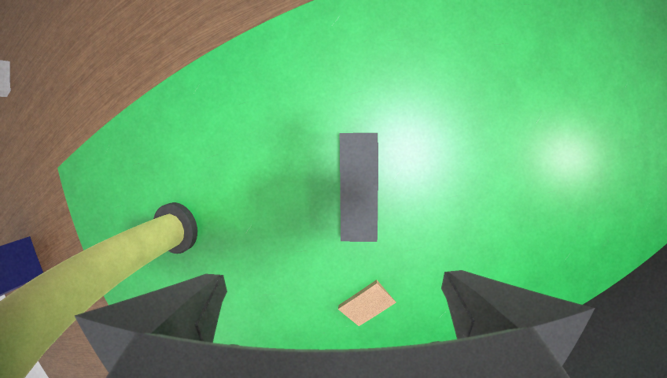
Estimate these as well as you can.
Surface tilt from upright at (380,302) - 75°
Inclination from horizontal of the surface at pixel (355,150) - 0°
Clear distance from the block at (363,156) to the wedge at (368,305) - 7.3cm
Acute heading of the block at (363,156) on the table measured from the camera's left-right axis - 89°
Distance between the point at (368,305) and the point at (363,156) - 23.8cm
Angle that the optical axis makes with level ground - 80°
